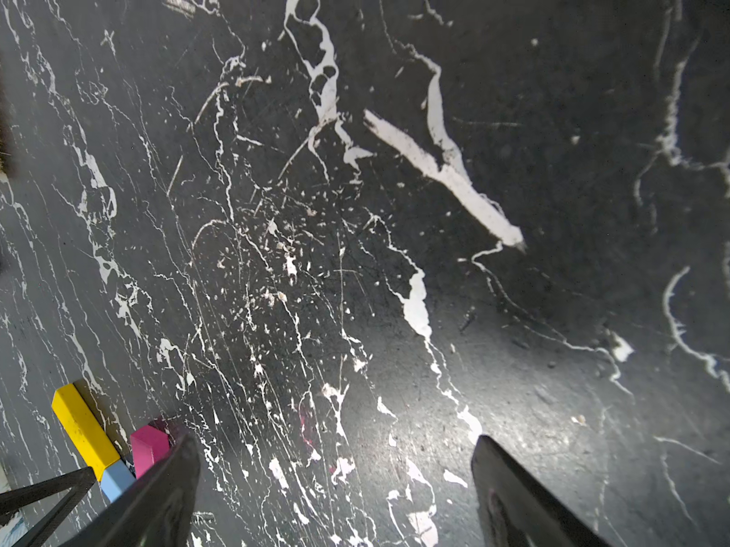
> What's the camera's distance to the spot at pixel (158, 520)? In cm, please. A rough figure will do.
6 centimetres
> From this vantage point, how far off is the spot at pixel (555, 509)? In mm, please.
70 millimetres
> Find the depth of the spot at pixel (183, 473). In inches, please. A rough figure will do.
3 inches
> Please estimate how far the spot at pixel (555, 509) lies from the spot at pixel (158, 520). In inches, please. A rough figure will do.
3 inches
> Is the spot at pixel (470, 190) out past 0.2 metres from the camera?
No
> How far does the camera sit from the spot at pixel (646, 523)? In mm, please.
125 millimetres
